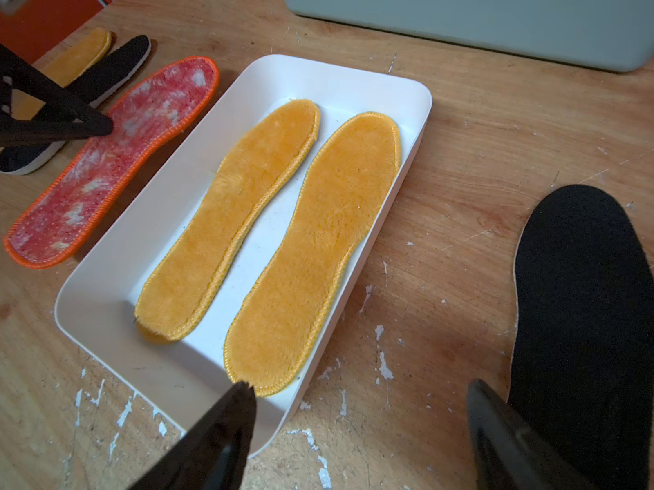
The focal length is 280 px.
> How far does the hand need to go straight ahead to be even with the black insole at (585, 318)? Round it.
3 inches
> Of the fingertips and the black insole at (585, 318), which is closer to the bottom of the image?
the fingertips
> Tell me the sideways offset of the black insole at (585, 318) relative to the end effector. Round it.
6 inches to the right
